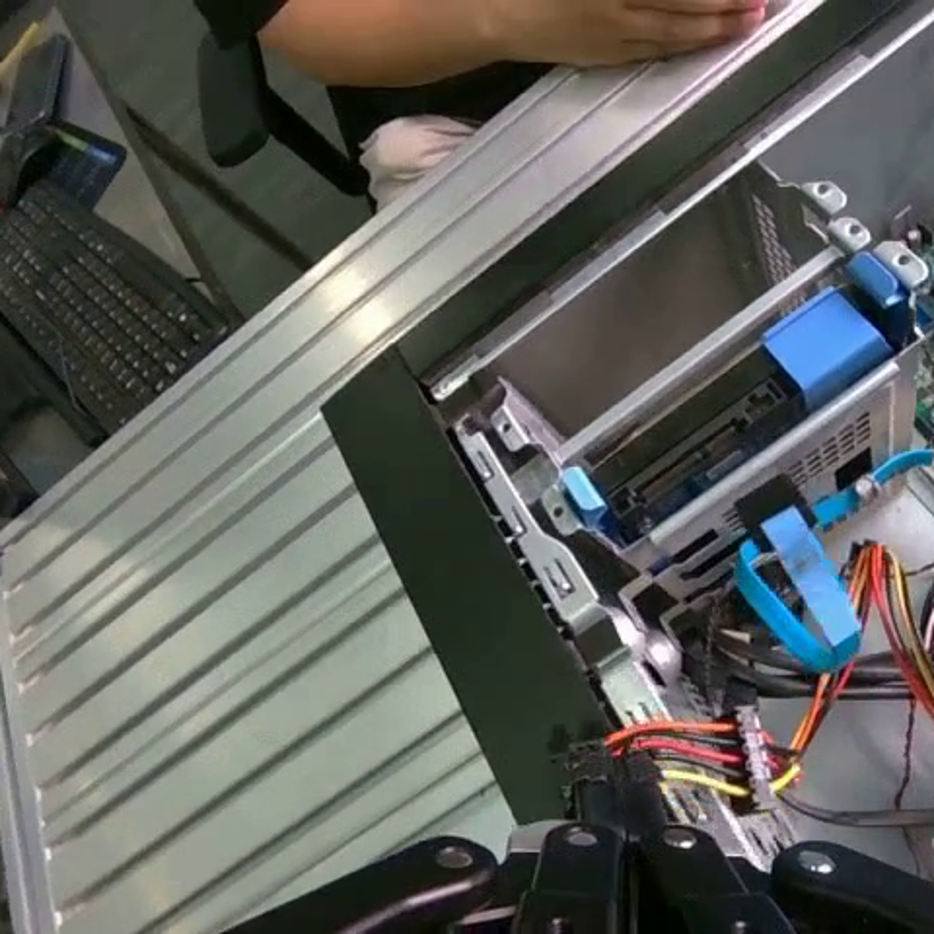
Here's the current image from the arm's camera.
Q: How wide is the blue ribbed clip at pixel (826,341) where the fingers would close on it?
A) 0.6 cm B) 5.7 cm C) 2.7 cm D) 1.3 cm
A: C) 2.7 cm
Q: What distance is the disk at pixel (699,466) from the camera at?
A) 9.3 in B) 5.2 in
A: A) 9.3 in
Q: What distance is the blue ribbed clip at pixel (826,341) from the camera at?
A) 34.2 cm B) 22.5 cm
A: B) 22.5 cm
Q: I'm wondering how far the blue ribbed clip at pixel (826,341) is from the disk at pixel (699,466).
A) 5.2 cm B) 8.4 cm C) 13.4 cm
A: A) 5.2 cm
